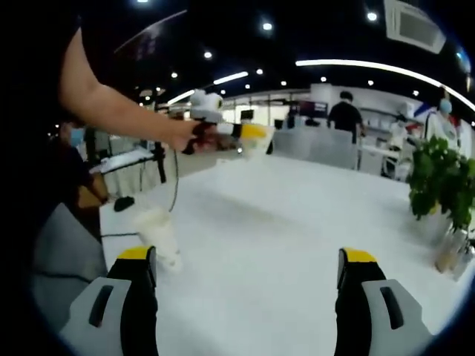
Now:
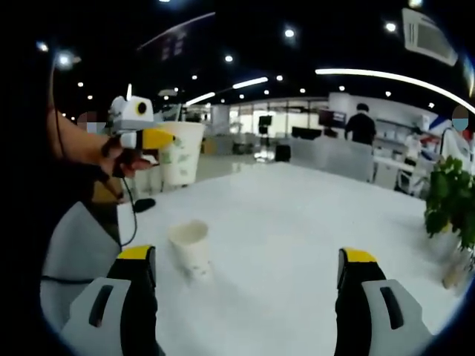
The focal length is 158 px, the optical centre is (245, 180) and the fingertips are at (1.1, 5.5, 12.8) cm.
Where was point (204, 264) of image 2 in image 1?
[173, 255]
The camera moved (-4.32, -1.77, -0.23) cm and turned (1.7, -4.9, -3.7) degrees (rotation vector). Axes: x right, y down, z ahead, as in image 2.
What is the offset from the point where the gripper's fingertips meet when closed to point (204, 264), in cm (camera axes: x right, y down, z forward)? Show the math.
Match in image 1: (173, 255)
Lens distortion: too large to triangulate
Estimated depth ≈ 24.2 cm
Right of the camera ≈ -7.2 cm
Down from the camera ≈ 14.9 cm
Offset = (right, down, depth) − fingertips = (-7.2, 14.9, 24.2) − (1.1, 5.5, 12.8) = (-8.3, 9.4, 11.4) cm
Between the fingers? no
